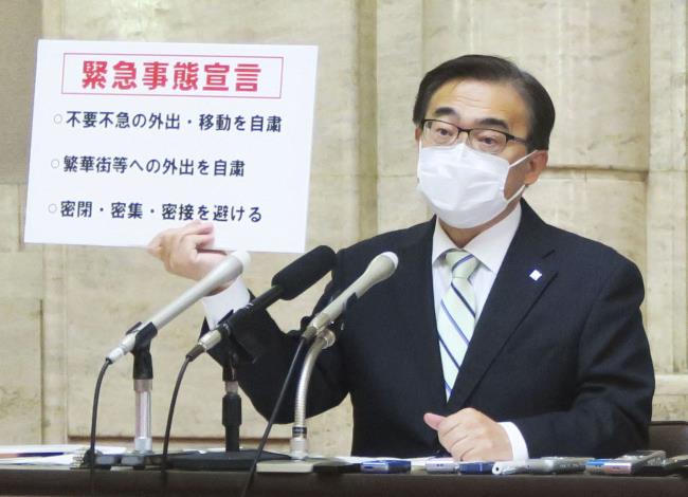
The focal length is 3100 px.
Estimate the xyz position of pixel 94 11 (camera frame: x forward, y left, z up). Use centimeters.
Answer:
(1201, 97, 92)

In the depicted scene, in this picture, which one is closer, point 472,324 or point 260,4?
point 472,324

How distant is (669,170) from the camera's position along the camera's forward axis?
38.3 ft

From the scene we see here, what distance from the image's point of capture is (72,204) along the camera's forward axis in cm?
741

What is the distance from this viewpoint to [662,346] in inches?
457

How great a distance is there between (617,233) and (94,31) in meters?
2.19

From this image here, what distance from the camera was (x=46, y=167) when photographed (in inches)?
292

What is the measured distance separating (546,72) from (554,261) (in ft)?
11.1

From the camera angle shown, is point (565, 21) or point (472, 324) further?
point (565, 21)

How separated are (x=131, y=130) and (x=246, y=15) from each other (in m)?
4.58

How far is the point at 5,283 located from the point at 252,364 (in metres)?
5.20

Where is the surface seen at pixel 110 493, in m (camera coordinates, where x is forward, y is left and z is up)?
(5.89, 0.44, -0.47)

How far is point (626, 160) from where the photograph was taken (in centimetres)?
1159

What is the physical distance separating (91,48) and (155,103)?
10.6 inches

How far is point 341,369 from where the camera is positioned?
8.23 meters

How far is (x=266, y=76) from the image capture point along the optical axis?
726 centimetres

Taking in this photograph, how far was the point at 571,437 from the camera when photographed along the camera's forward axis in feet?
23.8

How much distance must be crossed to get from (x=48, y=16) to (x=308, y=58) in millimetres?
5115

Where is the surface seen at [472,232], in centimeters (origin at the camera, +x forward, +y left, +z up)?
(820, -34, 4)

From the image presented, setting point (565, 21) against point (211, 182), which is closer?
point (211, 182)

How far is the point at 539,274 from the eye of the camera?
7.99 meters
